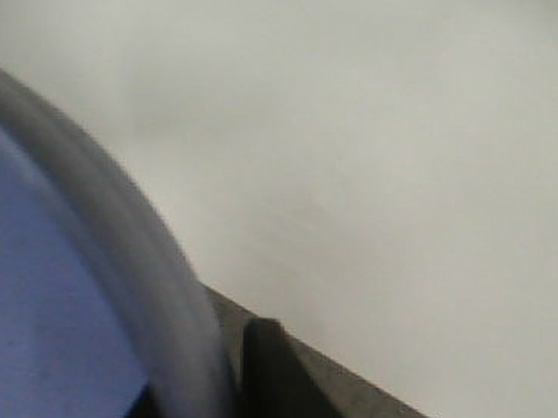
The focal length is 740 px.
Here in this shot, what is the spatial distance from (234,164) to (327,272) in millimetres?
77

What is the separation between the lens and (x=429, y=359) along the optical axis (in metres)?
0.40

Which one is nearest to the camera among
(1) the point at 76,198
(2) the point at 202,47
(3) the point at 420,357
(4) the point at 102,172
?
(1) the point at 76,198

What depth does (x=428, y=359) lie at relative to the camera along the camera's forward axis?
403mm

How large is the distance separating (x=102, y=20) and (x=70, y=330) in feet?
0.61

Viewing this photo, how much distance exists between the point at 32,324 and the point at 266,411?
79mm

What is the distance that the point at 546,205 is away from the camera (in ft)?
1.04

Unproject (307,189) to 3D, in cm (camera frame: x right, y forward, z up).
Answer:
(1.3, 33.4, 0.9)

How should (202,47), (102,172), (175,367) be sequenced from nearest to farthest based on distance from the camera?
(175,367)
(102,172)
(202,47)

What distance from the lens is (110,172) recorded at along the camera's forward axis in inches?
6.07

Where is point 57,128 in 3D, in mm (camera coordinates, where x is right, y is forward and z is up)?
(-42, 137, 15)

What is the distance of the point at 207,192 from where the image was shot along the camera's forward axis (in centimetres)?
35.3

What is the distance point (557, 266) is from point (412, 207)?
66mm

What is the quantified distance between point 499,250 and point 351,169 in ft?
0.24

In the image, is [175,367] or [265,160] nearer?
[175,367]

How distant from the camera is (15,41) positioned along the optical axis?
1.044 feet

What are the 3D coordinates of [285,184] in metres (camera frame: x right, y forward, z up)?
(0.003, 0.336, 0.011)

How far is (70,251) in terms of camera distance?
14.6 cm

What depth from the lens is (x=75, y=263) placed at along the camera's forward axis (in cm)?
14.6

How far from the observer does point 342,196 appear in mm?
333

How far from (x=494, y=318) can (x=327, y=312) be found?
0.271ft

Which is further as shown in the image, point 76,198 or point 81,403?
point 81,403

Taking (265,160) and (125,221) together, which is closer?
(125,221)
